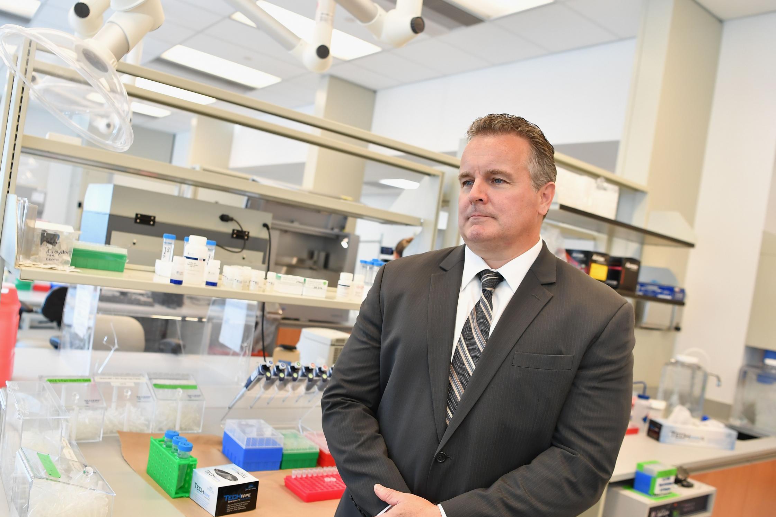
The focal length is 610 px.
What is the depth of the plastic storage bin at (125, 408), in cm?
204.9
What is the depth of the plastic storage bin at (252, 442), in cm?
189.0
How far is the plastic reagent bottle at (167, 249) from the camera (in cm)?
192.6
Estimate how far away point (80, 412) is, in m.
1.896
